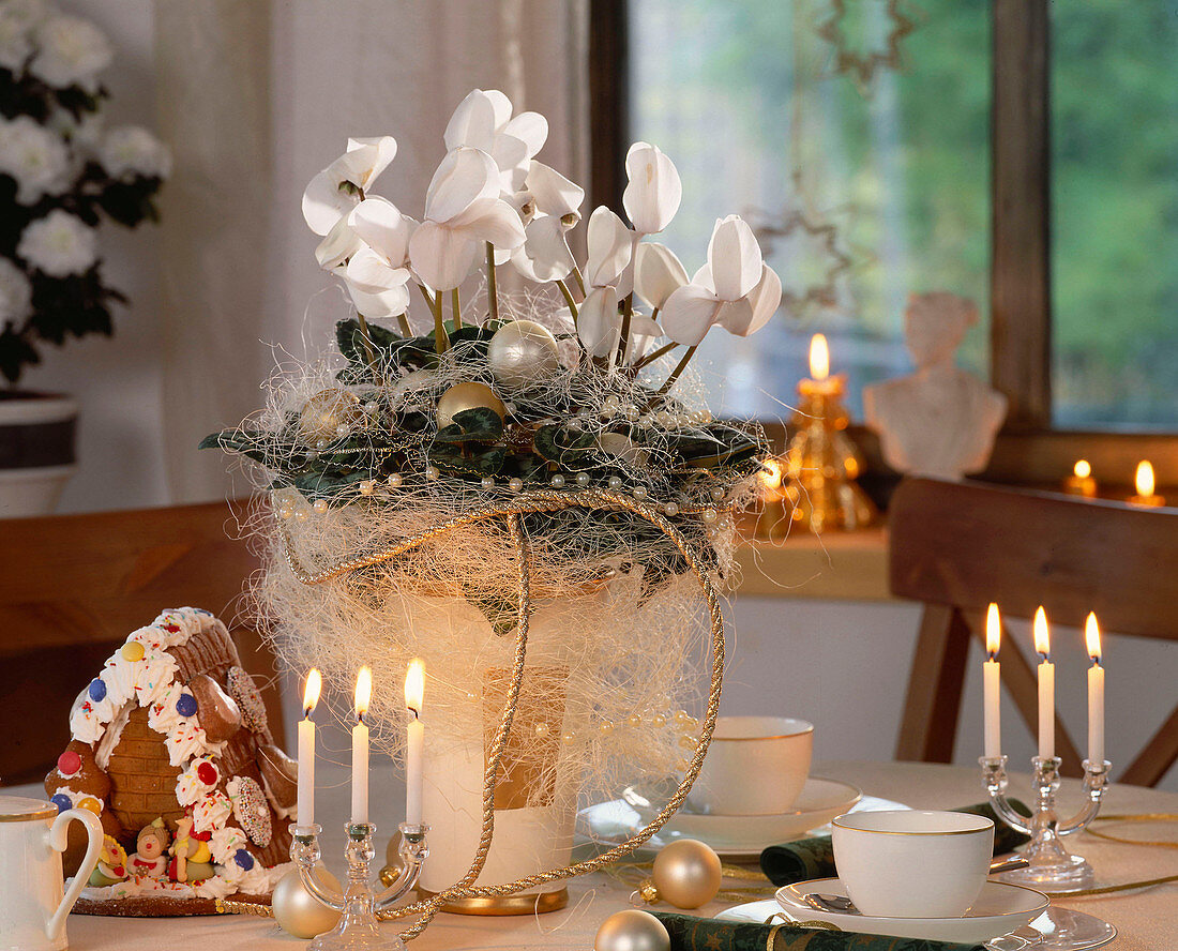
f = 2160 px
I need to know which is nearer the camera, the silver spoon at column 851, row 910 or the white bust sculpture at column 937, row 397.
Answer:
silver spoon
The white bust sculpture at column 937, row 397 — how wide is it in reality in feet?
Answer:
0.5
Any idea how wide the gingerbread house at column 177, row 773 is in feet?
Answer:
0.5
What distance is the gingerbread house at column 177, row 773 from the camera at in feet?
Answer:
4.0
